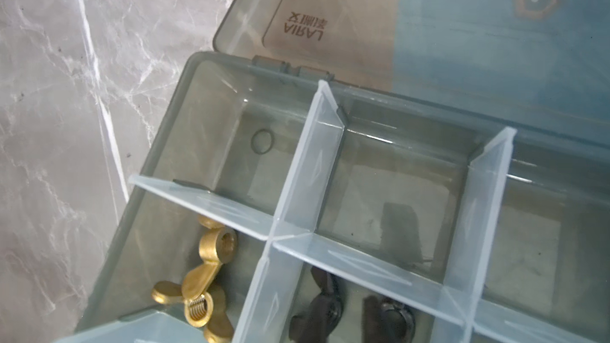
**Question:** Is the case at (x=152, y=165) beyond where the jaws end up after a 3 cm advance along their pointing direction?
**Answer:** yep

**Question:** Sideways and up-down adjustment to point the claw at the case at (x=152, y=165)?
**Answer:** left: 8.9 cm, up: 1.9 cm

